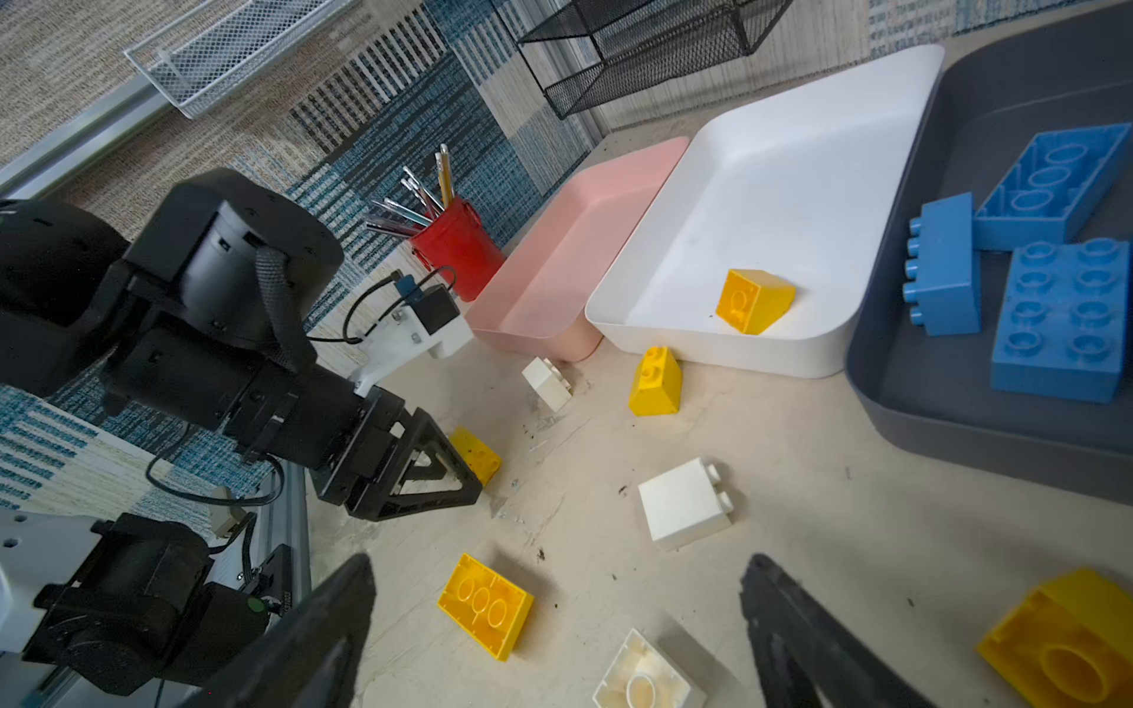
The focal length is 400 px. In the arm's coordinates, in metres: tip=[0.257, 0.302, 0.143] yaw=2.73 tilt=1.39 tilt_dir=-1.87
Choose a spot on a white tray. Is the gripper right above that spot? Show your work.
White tray: pixel (776, 195)
Where the gripper would land: (724, 700)
Gap right in the image ≈ 0.151 m
Gap up in the image ≈ 0.298 m
Image right, in the arm's axes = (cos(yaw), sin(yaw)) = (cos(2.73), sin(2.73)) = (-0.916, 0.400)
Image up, in the arm's axes = (-sin(yaw), cos(yaw)) = (-0.400, -0.916)
Move = gap right × image right + gap up × image up = 0.151 × (-0.916, 0.400) + 0.298 × (-0.400, -0.916) = (-0.258, -0.213) m
New position = tip + move = (0.257, 0.302) + (-0.258, -0.213) = (-0.001, 0.089) m
Length of the move = √((-0.258)² + (-0.213)²) = 0.335 m
Lined up (within 0.02 m)? 0.335 ≥ 0.02, so no
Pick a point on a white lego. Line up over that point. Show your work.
White lego: pixel (686, 507)
Where the gripper would land: (724, 700)
Gap right in the image ≈ 0.009 m (as if seen from straight overhead; perspective puts the point's pixel left of the landing spot)
Gap up in the image ≈ 0.069 m
Image right, in the arm's axes = (cos(yaw), sin(yaw)) = (cos(2.73), sin(2.73)) = (-0.916, 0.400)
Image up, in the arm's axes = (-sin(yaw), cos(yaw)) = (-0.400, -0.916)
Move = gap right × image right + gap up × image up = 0.009 × (-0.916, 0.400) + 0.069 × (-0.400, -0.916) = (-0.036, -0.060) m
New position = tip + move = (0.257, 0.302) + (-0.036, -0.060) = (0.221, 0.242) m
Length of the move = √((-0.036)² + (-0.060)²) = 0.070 m
Lined up already (within 0.02 m)? 0.070 ≥ 0.02, so no
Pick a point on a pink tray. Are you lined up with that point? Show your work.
Pink tray: pixel (525, 315)
Where the gripper would land: (724, 700)
Gap right in the image ≈ -0.116 m
Gap up in the image ≈ 0.340 m
Image right, in the arm's axes = (cos(yaw), sin(yaw)) = (cos(2.73), sin(2.73)) = (-0.916, 0.400)
Image up, in the arm's axes = (-sin(yaw), cos(yaw)) = (-0.400, -0.916)
Move = gap right × image right + gap up × image up = -0.116 × (-0.916, 0.400) + 0.340 × (-0.400, -0.916) = (-0.030, -0.358) m
New position = tip + move = (0.257, 0.302) + (-0.030, -0.358) = (0.227, -0.056) m
Length of the move = √((-0.030)² + (-0.358)²) = 0.359 m
Lined up (within 0.02 m)? 0.359 ≥ 0.02, so no
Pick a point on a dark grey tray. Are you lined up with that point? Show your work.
Dark grey tray: pixel (1032, 443)
Where the gripper would land: (724, 700)
Gap right in the image ≈ 0.130 m
Gap up in the image ≈ 0.039 m
Image right, in the arm's axes = (cos(yaw), sin(yaw)) = (cos(2.73), sin(2.73)) = (-0.916, 0.400)
Image up, in the arm's axes = (-sin(yaw), cos(yaw)) = (-0.400, -0.916)
Move = gap right × image right + gap up × image up = 0.130 × (-0.916, 0.400) + 0.039 × (-0.400, -0.916) = (-0.135, 0.016) m
New position = tip + move = (0.257, 0.302) + (-0.135, 0.016) = (0.122, 0.318) m
Length of the move = √((-0.135)² + 0.016²) = 0.136 m
Lined up (within 0.02 m)? 0.136 ≥ 0.02, so no
